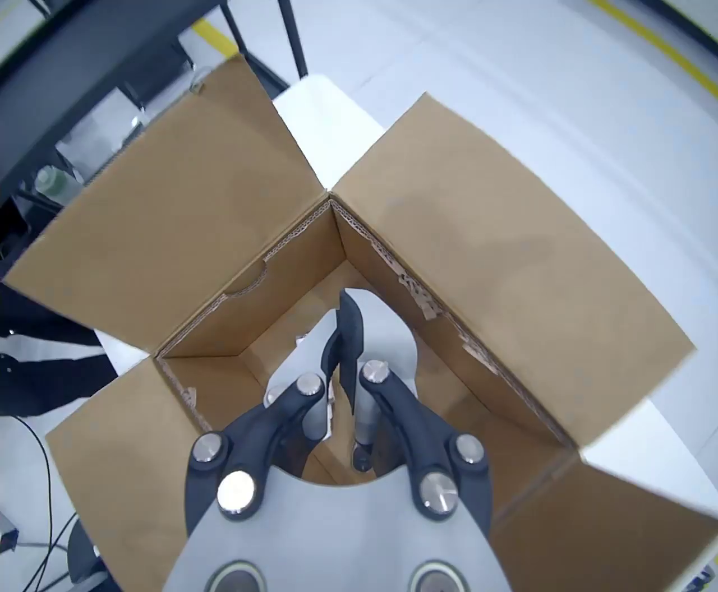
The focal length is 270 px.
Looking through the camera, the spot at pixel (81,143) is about 131.1cm away.
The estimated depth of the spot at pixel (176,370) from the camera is 26.0cm.
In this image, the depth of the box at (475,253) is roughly 22.0cm.
